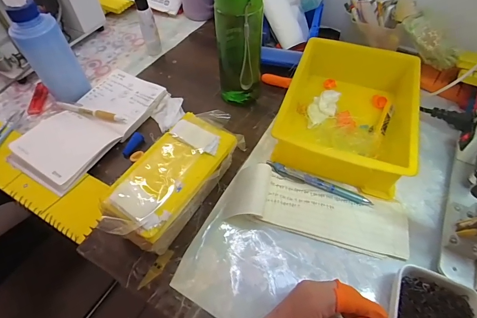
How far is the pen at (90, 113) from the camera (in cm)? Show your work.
Edge pixels: (56, 102), (125, 121)
Physical size across the view: about 12.2 cm
Size in pixels = sqrt((125 - 56)^2 + (121 - 102)^2) = 72 px
Focal length: about 310 px
Depth = focal length * physical size / size in pixels = 310 * 12.2 / 72 = 52.5 cm
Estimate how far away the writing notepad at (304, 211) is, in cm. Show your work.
Edge pixels: (227, 190), (409, 235)
Physical size across the view: about 24.3 cm
Size in pixels = sqrt((409 - 227)^2 + (235 - 190)^2) = 187 px
Depth = focal length * physical size / size in pixels = 310 * 24.3 / 187 = 40.3 cm
